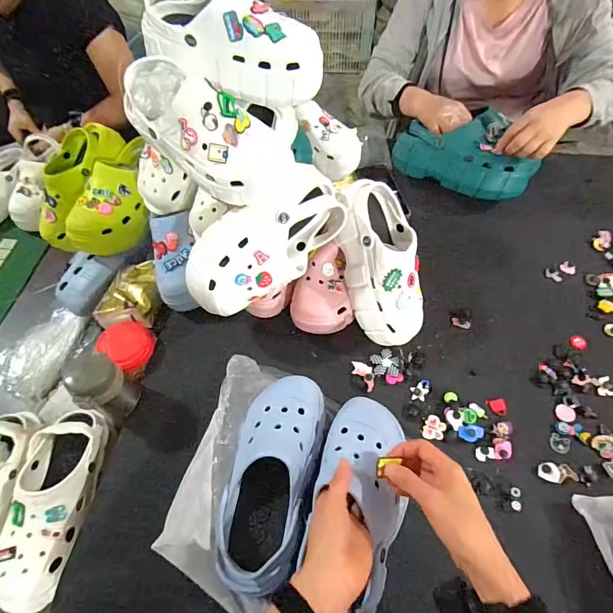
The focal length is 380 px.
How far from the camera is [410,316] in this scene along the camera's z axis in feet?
1.928

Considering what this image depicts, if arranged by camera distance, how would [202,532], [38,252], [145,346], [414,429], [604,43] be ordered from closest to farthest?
1. [202,532]
2. [414,429]
3. [145,346]
4. [604,43]
5. [38,252]

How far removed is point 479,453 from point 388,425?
153 mm

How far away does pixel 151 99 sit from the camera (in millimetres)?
470

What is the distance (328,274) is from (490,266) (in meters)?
0.330

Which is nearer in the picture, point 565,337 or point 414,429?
point 414,429

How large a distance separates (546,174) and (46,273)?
1149 millimetres

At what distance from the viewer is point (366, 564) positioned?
372 millimetres

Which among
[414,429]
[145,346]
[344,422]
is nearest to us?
[344,422]

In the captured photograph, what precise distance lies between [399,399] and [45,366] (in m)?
0.658

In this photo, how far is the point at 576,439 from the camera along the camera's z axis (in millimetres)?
548

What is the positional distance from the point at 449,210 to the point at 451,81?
33.5cm

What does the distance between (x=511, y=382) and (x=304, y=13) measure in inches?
91.56

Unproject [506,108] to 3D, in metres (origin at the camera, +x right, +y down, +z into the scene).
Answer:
(0.492, -0.485, 0.935)

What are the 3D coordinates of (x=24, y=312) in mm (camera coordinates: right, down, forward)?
(-610, 13, 824)

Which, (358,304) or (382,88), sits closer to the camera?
(358,304)

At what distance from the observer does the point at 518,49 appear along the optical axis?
0.809 metres

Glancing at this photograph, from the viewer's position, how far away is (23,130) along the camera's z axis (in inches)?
42.72

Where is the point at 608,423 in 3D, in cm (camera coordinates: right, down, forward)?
(44.1, 17.0, 55.5)

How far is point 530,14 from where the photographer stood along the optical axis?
30.55 inches

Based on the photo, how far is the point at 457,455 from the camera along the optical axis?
0.542 metres

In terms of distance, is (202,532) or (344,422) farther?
(344,422)

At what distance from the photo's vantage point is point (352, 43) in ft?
7.095
